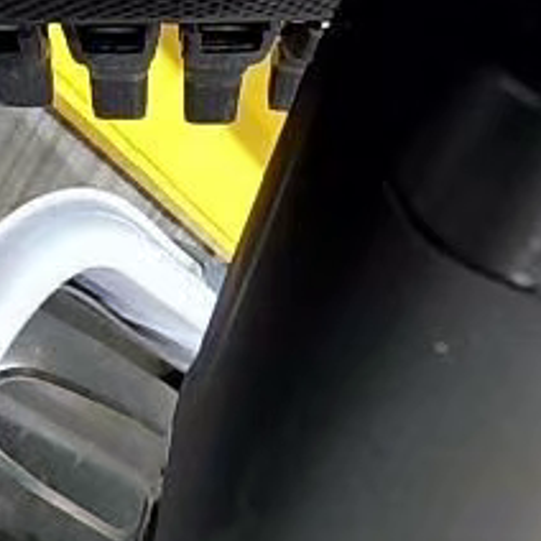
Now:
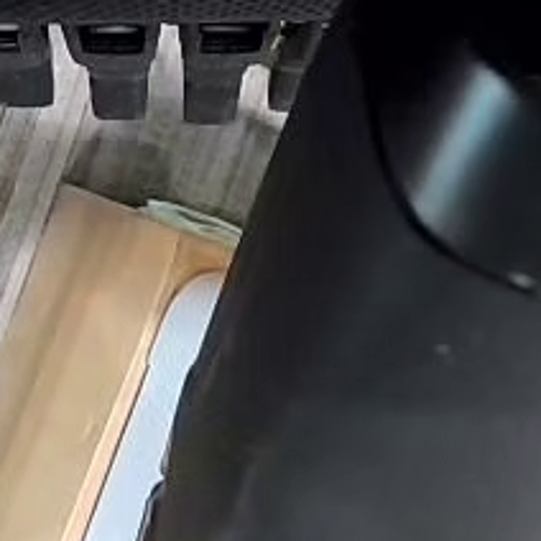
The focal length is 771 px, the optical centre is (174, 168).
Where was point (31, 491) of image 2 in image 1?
out of view
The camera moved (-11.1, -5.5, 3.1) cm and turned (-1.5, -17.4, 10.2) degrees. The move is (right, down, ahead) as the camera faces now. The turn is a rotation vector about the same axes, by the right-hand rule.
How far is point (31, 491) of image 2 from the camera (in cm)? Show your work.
Match in image 1: out of view, so can't triangulate
Estimated depth ~ 55.9 cm
